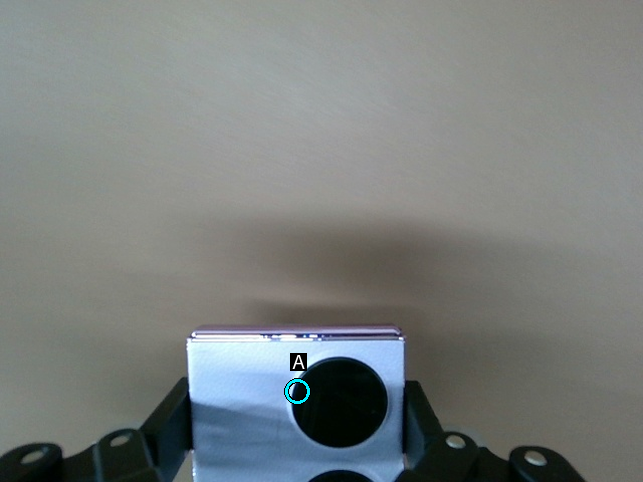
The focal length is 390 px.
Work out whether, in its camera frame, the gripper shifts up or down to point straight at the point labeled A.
up
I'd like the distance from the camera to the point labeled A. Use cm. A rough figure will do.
13 centimetres
